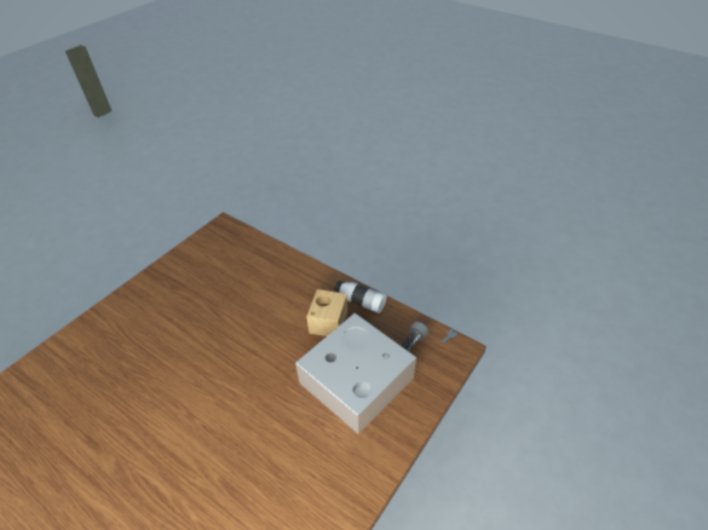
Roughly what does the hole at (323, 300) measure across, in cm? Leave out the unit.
3
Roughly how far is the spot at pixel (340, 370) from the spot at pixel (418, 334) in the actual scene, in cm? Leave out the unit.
20
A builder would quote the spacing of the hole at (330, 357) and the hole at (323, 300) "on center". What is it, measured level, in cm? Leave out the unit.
15
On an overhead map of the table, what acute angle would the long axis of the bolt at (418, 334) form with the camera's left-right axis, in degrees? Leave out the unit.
54
